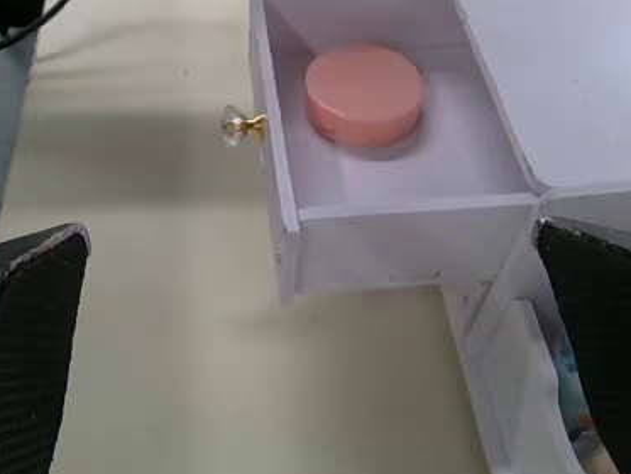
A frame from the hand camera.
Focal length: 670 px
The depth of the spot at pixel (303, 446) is 29.5 cm.
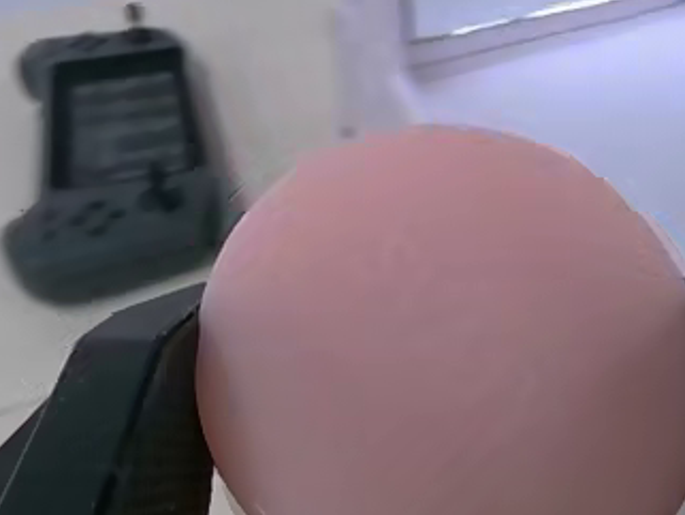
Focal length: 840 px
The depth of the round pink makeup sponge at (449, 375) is 8.0 cm.
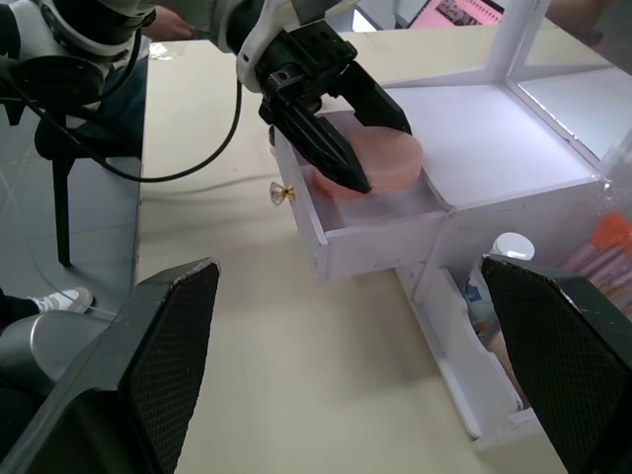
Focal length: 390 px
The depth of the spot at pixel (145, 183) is 43.2 cm.
